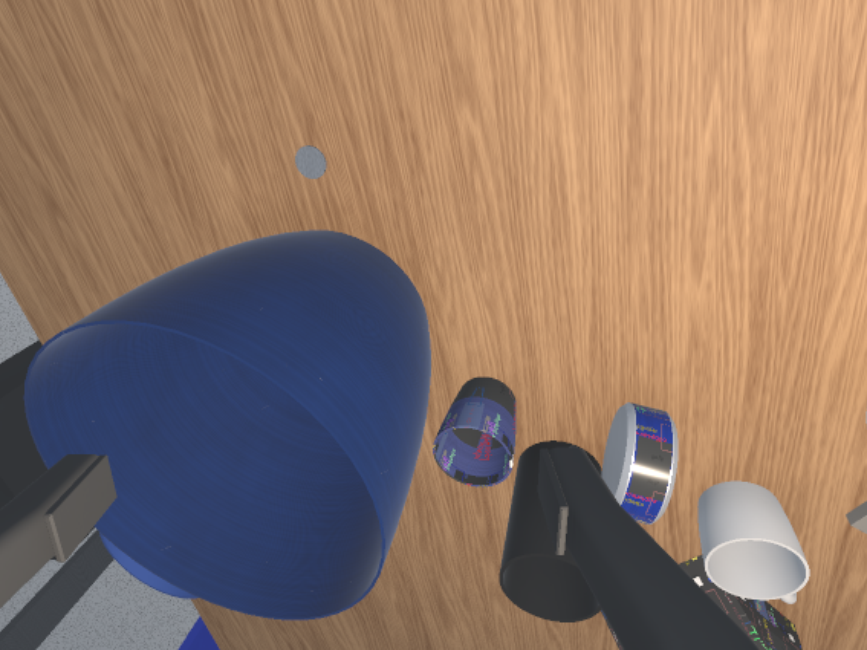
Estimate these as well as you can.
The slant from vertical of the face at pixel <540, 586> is 0 degrees.
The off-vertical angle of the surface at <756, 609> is 0 degrees.
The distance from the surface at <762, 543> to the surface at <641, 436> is 188 mm.
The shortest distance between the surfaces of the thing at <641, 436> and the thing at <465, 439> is 74 mm.
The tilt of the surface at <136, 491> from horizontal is 88 degrees.
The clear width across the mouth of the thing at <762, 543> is 66 mm.
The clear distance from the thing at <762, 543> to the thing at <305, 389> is 243 mm.
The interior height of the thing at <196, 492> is 189 mm.
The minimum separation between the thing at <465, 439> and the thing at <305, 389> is 15 mm.
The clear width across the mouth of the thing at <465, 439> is 60 mm.
